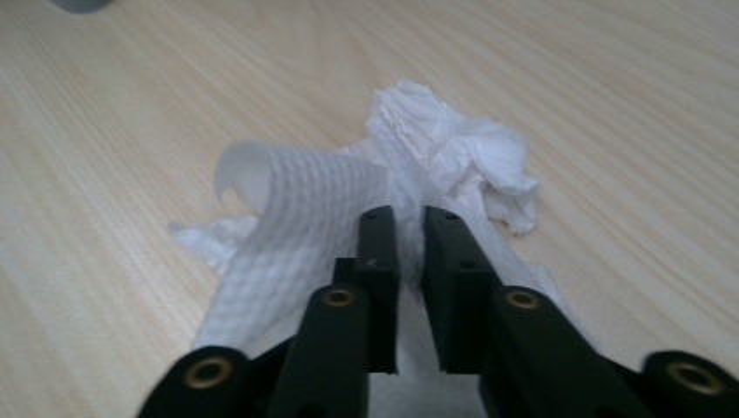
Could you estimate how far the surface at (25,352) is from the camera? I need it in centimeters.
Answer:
It's 11.6 cm away.
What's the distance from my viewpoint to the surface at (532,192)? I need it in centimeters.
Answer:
Depth: 13.0 cm.
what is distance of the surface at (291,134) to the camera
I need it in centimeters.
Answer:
I'd say 14.4 cm.
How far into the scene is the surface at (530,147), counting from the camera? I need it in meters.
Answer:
I'd estimate 0.145 m.
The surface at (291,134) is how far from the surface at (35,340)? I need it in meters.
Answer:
About 0.105 m apart.
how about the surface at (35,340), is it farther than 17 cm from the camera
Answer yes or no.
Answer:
no
